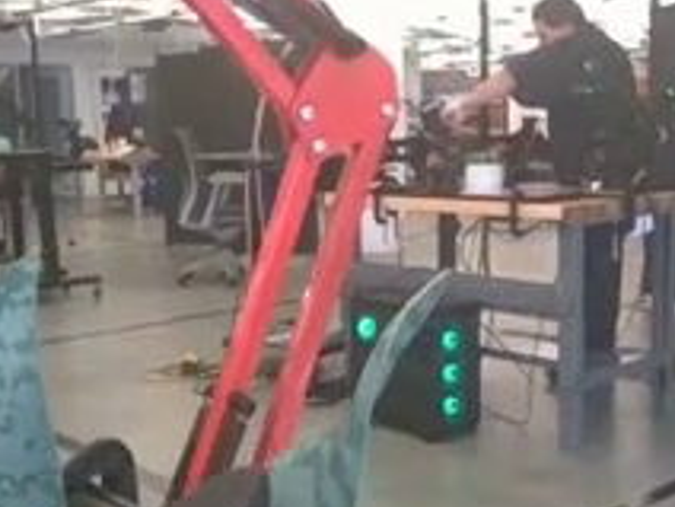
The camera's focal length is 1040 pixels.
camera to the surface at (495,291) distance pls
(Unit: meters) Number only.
3.56

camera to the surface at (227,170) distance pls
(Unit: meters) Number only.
4.99

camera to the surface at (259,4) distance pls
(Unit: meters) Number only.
0.42

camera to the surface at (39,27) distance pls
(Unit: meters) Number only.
5.00

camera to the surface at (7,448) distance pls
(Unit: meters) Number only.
0.21

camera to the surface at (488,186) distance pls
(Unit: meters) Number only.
3.39

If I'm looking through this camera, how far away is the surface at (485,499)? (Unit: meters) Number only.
3.01

